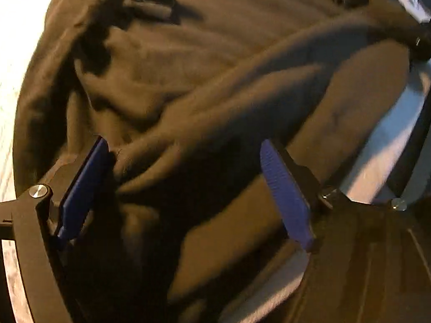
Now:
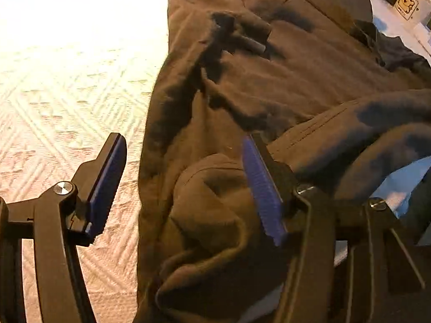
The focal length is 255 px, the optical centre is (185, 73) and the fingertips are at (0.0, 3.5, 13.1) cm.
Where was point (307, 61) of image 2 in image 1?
[234, 17]
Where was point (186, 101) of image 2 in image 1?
[57, 112]
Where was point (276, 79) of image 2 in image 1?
[187, 50]
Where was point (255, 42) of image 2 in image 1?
[156, 7]
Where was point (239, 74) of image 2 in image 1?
[131, 55]
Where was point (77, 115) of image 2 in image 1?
out of view
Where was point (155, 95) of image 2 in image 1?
[18, 114]
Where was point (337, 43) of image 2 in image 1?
out of view
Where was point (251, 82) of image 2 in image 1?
[150, 63]
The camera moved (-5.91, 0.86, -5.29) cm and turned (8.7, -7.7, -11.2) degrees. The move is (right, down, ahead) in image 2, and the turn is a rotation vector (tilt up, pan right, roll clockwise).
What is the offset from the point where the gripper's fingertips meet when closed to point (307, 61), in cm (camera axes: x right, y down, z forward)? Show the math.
In image 1: (234, 17)
Lens distortion: too large to triangulate
Depth by eye: about 24.9 cm
Right of the camera: about 12.9 cm
Down from the camera: about -1.3 cm
Offset = (right, down, depth) - fingertips = (12.9, -1.3, 24.9) - (0.0, 3.5, 13.1) = (12.9, -4.8, 11.8) cm
If I closed now, would that point be between the fingertips? no
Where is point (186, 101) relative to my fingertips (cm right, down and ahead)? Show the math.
In image 1: (57, 112)
Lens distortion: too large to triangulate
Depth by eye: about 18.9 cm
Right of the camera = (x - centre x) * depth / focal length = (186 - 185) * 18.9 / 255 = 0.1 cm
Down from the camera = (y - centre y) * depth / focal length = (101 - 73) * 18.9 / 255 = 2.1 cm
Offset = (right, down, depth) - fingertips = (0.1, 2.1, 18.9) - (0.0, 3.5, 13.1) = (0.1, -1.4, 5.8) cm
If I closed now, would that point be between the fingertips? no
